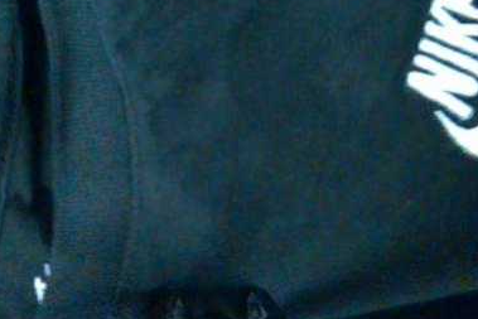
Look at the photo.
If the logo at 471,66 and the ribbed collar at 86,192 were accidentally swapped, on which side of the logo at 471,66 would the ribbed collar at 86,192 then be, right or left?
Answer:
Right
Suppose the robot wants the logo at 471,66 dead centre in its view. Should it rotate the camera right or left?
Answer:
Right
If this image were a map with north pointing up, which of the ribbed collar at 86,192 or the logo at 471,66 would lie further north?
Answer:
The logo
